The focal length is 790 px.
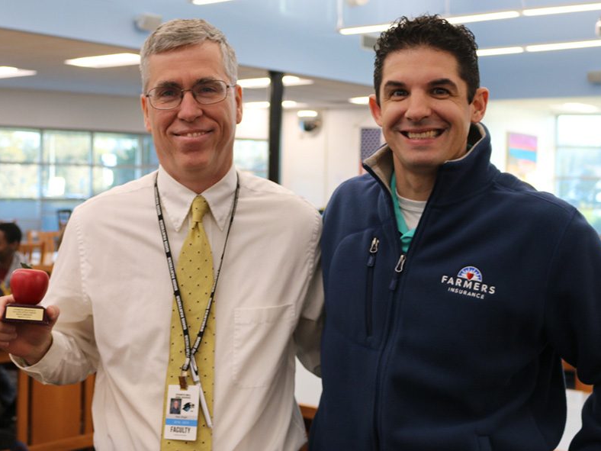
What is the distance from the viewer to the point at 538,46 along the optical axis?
436 inches

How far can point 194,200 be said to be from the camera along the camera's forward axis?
2.02m

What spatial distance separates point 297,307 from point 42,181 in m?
15.2

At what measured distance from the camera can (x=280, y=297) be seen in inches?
78.6

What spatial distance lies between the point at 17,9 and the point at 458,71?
7305 millimetres

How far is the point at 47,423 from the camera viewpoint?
4.78 metres

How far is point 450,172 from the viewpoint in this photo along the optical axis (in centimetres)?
175

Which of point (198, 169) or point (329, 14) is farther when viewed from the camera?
point (329, 14)

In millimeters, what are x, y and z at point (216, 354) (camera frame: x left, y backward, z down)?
(204, -1920, 312)

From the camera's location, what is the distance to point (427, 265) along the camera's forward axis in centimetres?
176

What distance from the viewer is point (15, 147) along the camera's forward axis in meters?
15.8

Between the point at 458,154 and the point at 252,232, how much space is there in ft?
1.85

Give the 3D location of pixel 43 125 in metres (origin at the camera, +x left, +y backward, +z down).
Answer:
(5.10, -15.80, -1.99)

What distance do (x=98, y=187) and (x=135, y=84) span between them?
11.8 ft

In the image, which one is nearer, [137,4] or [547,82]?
[137,4]

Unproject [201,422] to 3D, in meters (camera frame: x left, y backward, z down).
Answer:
(0.23, -1.86, 0.46)

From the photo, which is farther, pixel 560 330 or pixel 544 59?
pixel 544 59

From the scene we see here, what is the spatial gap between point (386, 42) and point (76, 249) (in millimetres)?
928

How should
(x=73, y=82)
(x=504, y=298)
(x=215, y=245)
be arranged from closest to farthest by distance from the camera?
(x=504, y=298)
(x=215, y=245)
(x=73, y=82)

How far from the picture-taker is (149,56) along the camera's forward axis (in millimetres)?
1946

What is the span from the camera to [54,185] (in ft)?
53.9

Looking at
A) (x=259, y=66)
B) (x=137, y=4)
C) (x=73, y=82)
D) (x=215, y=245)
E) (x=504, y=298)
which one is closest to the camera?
(x=504, y=298)

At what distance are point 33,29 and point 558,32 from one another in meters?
10.3
